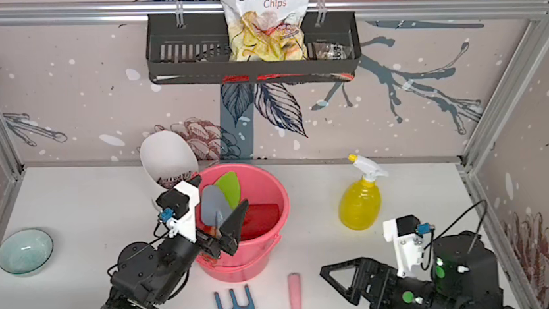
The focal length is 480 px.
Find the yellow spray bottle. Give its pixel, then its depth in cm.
(359, 203), 111.3 cm
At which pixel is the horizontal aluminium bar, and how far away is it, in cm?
(145, 14), 92.8 cm
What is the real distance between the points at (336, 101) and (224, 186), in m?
0.39
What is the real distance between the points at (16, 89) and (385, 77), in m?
0.86
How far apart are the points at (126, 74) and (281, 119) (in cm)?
39.7
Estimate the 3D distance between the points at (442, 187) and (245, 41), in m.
0.66
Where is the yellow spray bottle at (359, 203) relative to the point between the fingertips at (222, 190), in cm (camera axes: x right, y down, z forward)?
32.2, 2.4, 33.5
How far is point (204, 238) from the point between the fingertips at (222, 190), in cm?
9.9
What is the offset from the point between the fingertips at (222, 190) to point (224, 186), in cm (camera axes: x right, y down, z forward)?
0.6, -1.4, 21.7
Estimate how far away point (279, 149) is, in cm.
126.0
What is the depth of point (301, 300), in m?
0.98
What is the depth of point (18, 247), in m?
1.03
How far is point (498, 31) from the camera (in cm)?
102.6
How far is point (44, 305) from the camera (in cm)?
98.0
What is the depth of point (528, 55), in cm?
101.6
